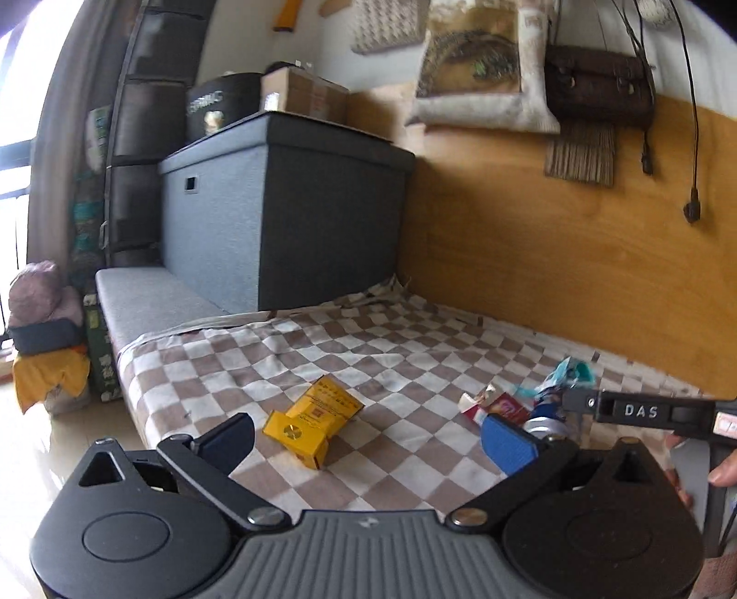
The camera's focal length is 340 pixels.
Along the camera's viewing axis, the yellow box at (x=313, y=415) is 30cm out.
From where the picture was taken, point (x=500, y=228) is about 61cm away.
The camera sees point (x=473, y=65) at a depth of 43cm.
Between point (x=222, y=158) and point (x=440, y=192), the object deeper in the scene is point (x=440, y=192).
